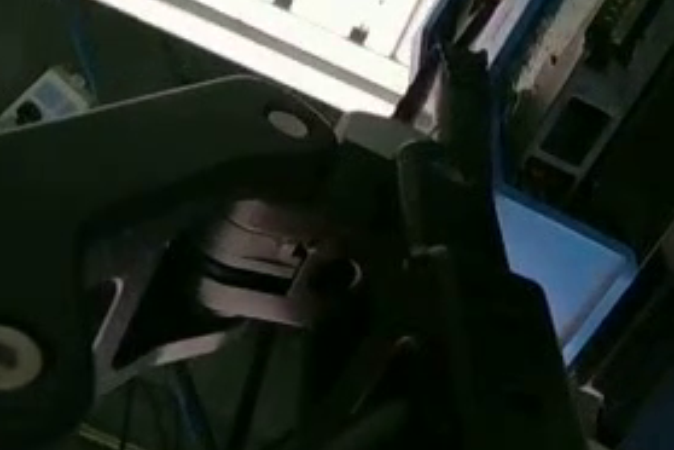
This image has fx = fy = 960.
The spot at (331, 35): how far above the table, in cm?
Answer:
0.0
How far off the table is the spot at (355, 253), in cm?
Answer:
36.7
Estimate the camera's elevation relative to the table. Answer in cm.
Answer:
46.2
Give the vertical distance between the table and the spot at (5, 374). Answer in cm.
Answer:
41.1
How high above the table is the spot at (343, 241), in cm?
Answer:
36.6
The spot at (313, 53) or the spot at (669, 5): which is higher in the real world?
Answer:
spot at (669, 5)
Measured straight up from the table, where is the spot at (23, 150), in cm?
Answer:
38.5
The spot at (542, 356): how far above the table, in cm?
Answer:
39.2
